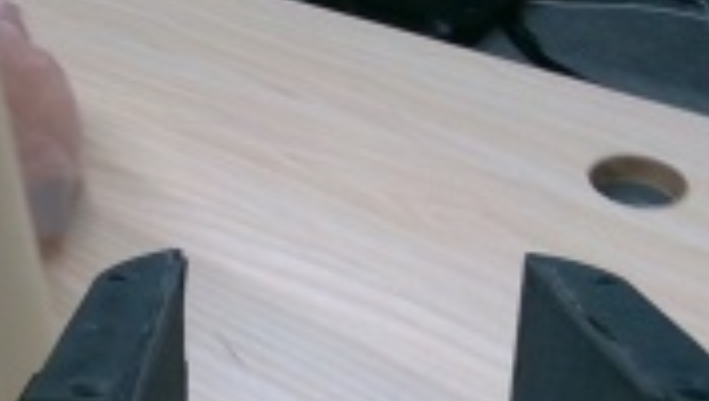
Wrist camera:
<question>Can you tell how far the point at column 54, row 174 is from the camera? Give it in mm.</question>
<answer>419</answer>
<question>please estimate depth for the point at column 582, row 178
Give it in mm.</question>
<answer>473</answer>
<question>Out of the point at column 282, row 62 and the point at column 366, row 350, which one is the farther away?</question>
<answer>point at column 282, row 62</answer>
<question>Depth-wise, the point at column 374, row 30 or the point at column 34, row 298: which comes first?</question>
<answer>point at column 34, row 298</answer>
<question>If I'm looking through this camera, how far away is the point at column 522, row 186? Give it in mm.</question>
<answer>469</answer>
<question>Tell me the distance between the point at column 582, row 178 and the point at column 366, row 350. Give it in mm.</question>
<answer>171</answer>
